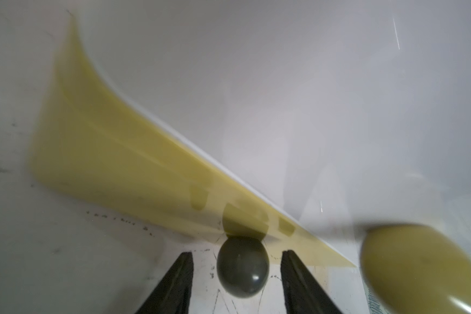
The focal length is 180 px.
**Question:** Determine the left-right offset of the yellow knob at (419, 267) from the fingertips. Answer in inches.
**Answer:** 1.9 in right

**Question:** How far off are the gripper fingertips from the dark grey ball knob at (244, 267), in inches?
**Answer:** about 0.4 in

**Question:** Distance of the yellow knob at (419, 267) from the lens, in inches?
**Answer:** about 1.9 in

